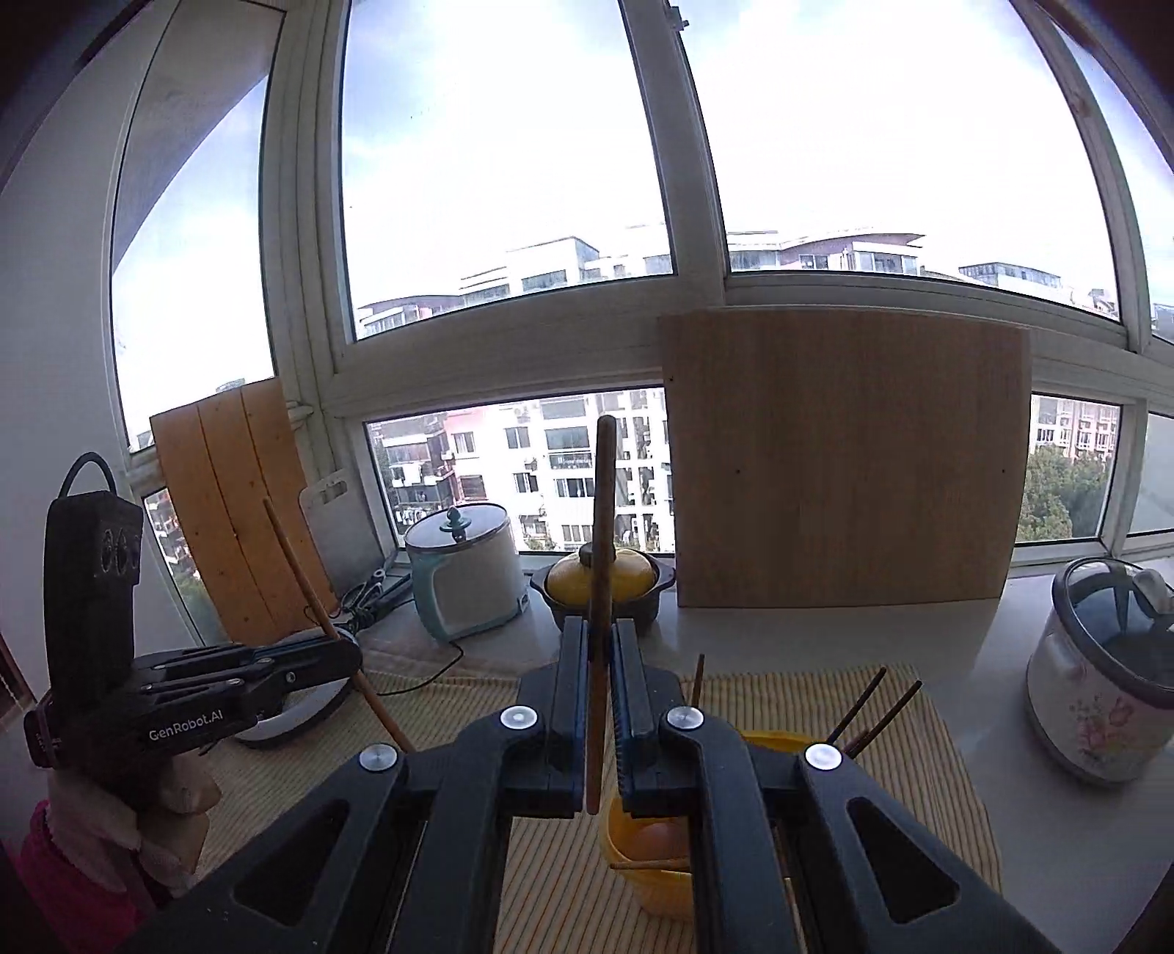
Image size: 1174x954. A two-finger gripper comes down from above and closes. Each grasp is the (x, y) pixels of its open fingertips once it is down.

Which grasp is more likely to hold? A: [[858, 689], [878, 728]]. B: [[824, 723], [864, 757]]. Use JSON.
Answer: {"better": "A", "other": "misses"}

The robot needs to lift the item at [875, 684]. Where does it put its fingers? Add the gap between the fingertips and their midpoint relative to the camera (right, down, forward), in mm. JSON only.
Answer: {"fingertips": [[853, 693], [869, 727]], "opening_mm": 34, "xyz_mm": [181, 135, 242]}

